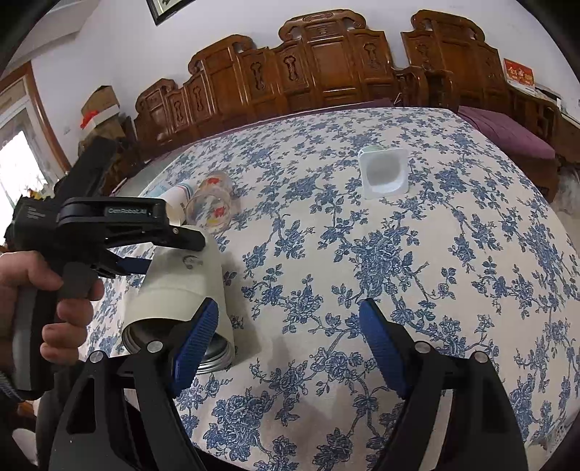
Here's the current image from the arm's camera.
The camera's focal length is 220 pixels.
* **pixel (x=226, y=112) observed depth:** 51 in
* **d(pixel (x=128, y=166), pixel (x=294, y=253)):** 80 in
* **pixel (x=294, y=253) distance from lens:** 10 in
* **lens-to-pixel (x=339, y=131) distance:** 18 in
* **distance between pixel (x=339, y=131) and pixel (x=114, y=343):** 23 in
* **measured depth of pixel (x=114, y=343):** 8 in
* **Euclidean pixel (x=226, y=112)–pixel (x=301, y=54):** 25 in
